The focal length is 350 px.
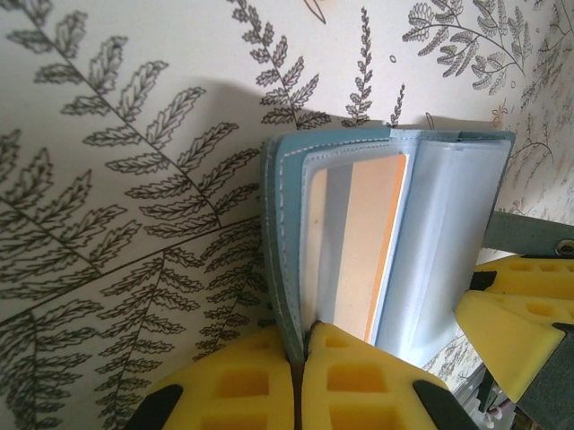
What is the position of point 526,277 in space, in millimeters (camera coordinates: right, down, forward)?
(109, 29, 160)

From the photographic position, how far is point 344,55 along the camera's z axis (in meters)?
0.09

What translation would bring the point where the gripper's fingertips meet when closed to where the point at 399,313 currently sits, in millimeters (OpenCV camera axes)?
(41, 4, 43)

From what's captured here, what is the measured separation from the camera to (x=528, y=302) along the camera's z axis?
0.457 feet

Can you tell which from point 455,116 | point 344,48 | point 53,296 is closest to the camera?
point 53,296

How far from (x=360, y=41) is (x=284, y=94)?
0.03 m

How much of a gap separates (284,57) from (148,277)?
0.05m

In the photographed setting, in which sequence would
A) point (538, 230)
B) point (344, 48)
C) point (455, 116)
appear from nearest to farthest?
point (344, 48), point (455, 116), point (538, 230)

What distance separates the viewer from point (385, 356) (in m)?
0.07

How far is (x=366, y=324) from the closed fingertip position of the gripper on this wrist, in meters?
0.04

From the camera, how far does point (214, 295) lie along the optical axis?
0.267 ft

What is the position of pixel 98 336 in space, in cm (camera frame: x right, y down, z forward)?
(-3.6, 2.3, 6.5)

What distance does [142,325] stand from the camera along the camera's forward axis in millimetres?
71

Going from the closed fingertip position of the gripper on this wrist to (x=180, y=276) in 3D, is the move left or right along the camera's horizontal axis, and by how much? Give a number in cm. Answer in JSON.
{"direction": "left", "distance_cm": 2.5}

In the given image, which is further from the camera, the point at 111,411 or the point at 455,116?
the point at 455,116

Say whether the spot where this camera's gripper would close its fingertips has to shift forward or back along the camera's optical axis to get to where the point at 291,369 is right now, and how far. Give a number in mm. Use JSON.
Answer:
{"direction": "back", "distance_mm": 21}

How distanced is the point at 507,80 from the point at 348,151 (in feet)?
0.39

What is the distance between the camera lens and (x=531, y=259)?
17.2 cm

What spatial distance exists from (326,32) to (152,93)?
0.04 metres

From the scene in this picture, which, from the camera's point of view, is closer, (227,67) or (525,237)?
(227,67)

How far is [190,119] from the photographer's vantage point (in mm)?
64

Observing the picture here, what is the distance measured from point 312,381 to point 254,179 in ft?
0.14

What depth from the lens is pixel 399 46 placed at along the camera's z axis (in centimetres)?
9.8

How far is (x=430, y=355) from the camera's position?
167 mm

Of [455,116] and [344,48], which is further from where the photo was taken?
[455,116]

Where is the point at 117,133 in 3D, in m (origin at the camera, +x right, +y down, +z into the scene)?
(-0.028, -0.013, 0.057)

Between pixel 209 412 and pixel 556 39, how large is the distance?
236 millimetres
